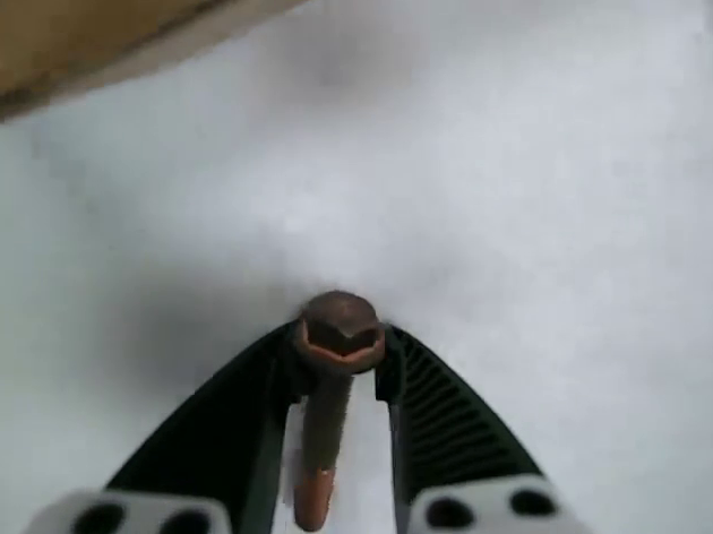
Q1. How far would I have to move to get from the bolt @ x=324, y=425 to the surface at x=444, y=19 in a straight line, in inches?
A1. 3.6 inches

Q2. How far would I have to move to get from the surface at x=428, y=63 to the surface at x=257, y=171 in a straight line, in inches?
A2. 1.6 inches

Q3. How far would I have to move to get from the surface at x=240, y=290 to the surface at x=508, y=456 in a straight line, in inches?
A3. 2.7 inches

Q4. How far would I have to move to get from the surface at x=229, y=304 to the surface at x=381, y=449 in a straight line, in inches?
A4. 2.4 inches

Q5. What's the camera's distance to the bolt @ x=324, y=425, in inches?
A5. 4.9 inches

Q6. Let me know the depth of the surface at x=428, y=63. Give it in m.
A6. 0.100 metres

